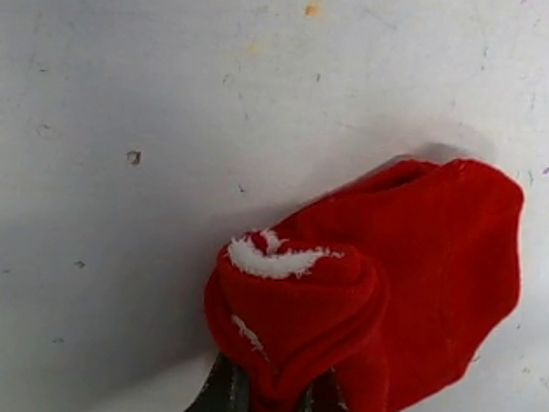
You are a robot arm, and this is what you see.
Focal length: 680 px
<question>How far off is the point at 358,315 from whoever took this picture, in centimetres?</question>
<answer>12.6</answer>
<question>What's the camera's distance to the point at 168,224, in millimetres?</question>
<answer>137</answer>
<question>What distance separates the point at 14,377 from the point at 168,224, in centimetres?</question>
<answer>4.3</answer>
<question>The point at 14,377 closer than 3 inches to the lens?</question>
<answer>no</answer>
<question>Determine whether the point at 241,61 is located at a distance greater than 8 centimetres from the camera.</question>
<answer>yes</answer>
